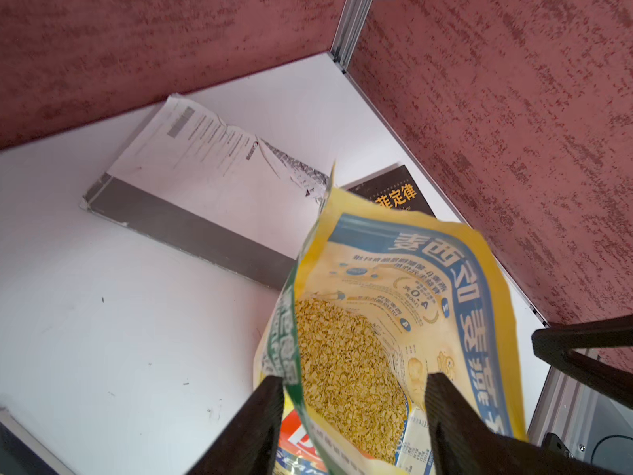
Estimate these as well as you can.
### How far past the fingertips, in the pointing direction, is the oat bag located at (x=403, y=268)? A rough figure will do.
9 cm

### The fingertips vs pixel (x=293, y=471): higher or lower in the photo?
higher

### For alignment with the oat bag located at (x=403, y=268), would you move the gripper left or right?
right

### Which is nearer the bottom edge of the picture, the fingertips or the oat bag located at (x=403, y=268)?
the fingertips

